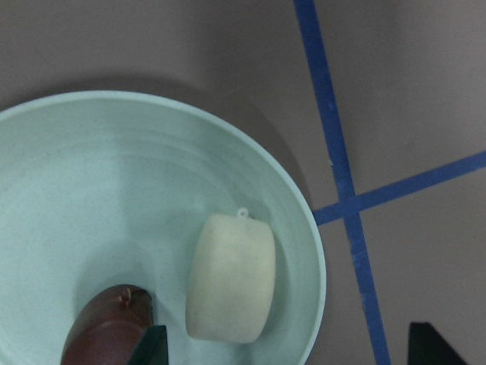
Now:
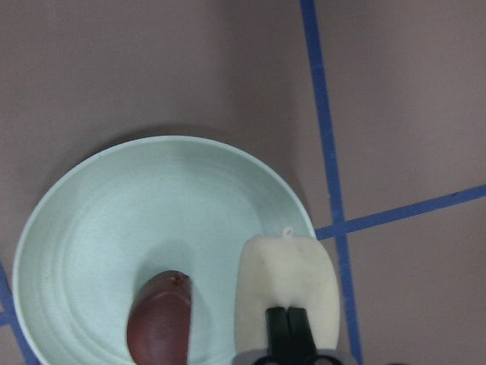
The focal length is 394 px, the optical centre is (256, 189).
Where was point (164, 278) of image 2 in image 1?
[109, 299]
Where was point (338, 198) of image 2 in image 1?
[343, 164]
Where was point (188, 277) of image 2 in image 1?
[144, 292]
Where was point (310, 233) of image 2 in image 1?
[306, 215]
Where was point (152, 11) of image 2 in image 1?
out of view
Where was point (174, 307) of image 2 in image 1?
[119, 341]
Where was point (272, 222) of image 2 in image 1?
[254, 205]
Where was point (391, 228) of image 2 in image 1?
[419, 200]
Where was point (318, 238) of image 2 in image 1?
[320, 221]
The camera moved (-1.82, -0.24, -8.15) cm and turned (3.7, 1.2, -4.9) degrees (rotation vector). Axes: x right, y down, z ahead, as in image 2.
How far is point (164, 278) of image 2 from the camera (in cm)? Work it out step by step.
Same point in image 1: (109, 299)
Lens distortion: small
With the camera's turn undone = (109, 299) rotated by (-3.7, -1.2, 4.9) degrees = (86, 314)
Disparity in x = 86 − 164 = -78 px
Pixels from centre = 86 − 256 = -170 px
Depth = (focal length × move right − pixels from centre × move ahead) ÷ disparity = (394 × (-1.82) − (-170) × (-8.15)) ÷ (-78) = (-717.08 − 1385.5) ÷ (-78) = -2102.58 ÷ (-78) = 27.0 cm
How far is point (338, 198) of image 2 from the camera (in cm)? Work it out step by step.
Same point in image 1: (343, 164)
Lens distortion: small
With the camera's turn undone = (343, 164) rotated by (-3.7, -1.2, 4.9) degrees = (335, 197)
Disparity in x = 335 − 338 = -3 px, too small to triangulate
Depth by eye ≈ 29.7 cm
